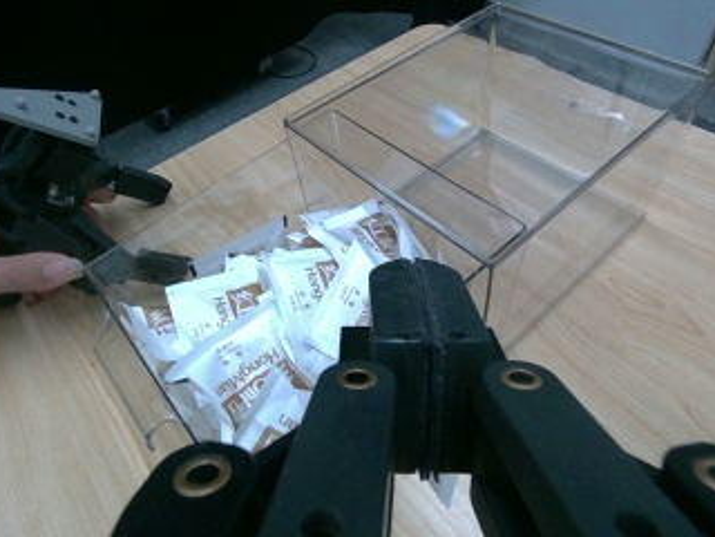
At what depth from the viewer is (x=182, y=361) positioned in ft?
0.721

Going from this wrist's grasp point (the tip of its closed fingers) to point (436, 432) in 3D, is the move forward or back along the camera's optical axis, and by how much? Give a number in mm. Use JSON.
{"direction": "back", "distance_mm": 31}

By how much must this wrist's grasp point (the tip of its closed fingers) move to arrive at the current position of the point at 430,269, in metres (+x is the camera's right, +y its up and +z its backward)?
(0.006, 0.006, -0.009)

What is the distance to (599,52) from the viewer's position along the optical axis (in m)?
0.310

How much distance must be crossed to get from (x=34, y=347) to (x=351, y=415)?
35.7 centimetres

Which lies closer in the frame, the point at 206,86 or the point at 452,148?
the point at 452,148

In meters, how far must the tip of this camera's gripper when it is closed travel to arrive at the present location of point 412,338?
0.030

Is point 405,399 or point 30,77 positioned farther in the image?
point 30,77

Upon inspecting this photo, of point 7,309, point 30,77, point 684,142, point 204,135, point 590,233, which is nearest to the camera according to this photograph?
point 590,233

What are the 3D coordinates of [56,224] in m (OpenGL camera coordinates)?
(-0.183, 0.027, -0.299)

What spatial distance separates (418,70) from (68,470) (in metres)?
0.332

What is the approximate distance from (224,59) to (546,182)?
1.325 meters

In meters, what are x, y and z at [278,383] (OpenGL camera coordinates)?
(-0.036, -0.052, -0.222)

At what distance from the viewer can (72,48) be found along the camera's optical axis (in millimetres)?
1177

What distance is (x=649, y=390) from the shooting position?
26.9cm

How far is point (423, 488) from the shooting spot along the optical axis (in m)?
0.253

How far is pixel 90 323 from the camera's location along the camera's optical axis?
349mm

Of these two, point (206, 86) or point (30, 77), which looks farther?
point (206, 86)

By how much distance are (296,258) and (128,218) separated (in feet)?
0.695

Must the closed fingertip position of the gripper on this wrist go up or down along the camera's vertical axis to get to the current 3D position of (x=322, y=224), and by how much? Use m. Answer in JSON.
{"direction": "up", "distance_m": 0.033}

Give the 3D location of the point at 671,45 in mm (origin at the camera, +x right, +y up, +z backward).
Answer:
(872, 618, -1314)

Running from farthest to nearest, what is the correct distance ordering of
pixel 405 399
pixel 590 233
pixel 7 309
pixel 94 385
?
pixel 7 309 > pixel 94 385 > pixel 590 233 > pixel 405 399

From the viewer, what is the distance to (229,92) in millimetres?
1597

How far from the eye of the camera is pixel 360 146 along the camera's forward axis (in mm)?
281

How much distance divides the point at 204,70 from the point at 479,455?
1.559m

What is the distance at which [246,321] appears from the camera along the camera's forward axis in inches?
9.35

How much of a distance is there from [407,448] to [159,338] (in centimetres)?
21.0
